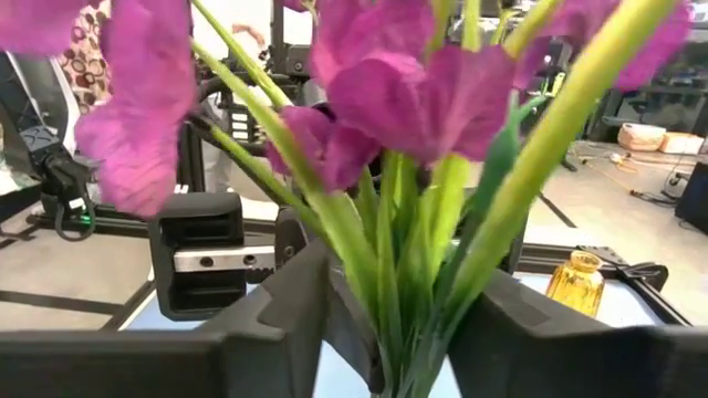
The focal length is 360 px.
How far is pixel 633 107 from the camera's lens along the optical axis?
470.4cm

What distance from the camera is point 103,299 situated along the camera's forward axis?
48.0 centimetres

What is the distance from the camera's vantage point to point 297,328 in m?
0.06

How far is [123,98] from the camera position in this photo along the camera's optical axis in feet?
0.27

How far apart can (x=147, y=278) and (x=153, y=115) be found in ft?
1.73

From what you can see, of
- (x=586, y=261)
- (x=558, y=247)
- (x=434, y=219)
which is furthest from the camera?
(x=558, y=247)

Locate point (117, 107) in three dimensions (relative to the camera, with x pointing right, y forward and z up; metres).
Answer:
(-0.054, 0.082, 0.020)

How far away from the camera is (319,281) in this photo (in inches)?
3.14

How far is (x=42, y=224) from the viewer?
62.5cm

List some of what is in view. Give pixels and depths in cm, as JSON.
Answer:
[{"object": "stems", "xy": [387, 276], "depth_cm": 9.0}]

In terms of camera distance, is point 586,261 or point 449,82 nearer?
point 449,82

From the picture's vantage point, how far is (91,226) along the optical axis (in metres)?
0.63

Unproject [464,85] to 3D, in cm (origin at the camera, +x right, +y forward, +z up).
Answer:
(2.1, 6.7, 2.1)

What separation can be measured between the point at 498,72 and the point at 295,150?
46 millimetres

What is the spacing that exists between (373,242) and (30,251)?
713 millimetres

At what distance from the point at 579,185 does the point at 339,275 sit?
4053 mm

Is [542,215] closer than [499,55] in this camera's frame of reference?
No

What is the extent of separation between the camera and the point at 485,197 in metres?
0.07
